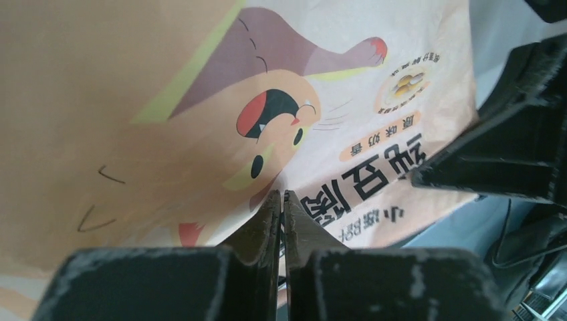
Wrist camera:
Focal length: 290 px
> Is it the surface at (353, 110) or the surface at (521, 178) that's closer to the camera?
The surface at (353, 110).
> What's the distance to the surface at (366, 57) from the camera position (centimeters)?
14.7 cm.
> For the log: distance between the surface at (117, 51) and the surface at (293, 181) (centimeters)?
10.2 cm.
> What distance separates the surface at (68, 24) from the camera (centimeters)?
9.5 cm.
> Which one's further back, the surface at (117, 51) or the surface at (293, 181)?
The surface at (293, 181).
> How far is the surface at (166, 236) from where the picture was taken (centimeters)?
13.4 cm.
> what is distance between the surface at (521, 178) and the surface at (166, 236)
Measure in centimeters.
22.0 cm.
